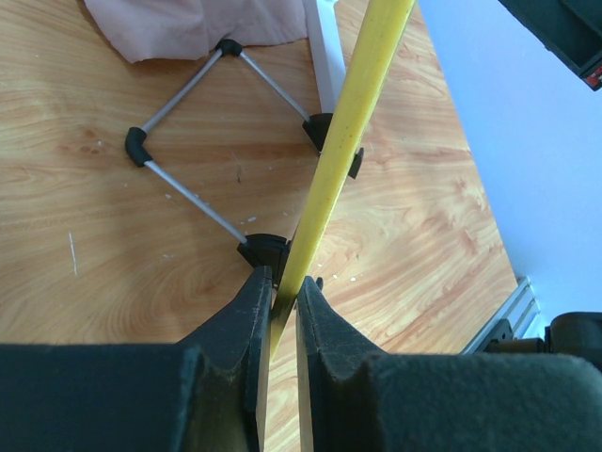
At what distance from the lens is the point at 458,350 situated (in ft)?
1.638

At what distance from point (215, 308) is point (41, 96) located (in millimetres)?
160

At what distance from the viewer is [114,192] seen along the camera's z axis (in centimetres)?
23.4

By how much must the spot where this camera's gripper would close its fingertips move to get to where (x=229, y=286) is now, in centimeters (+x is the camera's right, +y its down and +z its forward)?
(-4.3, 2.1, 12.7)

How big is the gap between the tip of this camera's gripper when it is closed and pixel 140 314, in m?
0.118

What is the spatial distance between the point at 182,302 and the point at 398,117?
0.424m

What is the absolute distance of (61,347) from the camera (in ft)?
0.112

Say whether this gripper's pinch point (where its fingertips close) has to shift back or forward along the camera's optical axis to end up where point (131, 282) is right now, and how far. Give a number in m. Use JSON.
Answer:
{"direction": "forward", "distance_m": 0.078}

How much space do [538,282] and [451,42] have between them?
490 mm

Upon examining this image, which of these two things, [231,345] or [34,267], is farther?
[34,267]

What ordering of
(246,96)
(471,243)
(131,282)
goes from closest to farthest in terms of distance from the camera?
(131,282)
(246,96)
(471,243)

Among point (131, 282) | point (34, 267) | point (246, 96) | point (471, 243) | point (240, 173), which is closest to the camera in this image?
point (34, 267)

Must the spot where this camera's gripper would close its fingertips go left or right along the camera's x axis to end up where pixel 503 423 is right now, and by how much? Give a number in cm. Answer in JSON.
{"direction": "right", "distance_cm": 2.2}

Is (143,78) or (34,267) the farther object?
(143,78)

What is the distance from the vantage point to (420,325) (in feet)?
1.476

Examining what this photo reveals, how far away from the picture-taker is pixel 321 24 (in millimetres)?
418

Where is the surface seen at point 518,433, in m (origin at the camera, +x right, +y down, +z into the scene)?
(0.017, 0.016, 0.031)

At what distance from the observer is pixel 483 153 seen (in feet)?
2.628

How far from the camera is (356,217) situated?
0.414 metres

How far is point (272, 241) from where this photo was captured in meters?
0.289

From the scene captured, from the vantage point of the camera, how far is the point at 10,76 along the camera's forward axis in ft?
0.687

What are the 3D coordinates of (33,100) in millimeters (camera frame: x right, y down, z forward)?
(-146, -68, 214)

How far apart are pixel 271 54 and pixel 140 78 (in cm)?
15.4

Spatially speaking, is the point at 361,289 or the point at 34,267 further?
the point at 361,289

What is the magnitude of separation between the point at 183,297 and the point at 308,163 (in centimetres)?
18.4

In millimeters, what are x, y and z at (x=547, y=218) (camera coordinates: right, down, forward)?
(451, -13, 754)

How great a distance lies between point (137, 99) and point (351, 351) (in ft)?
0.801
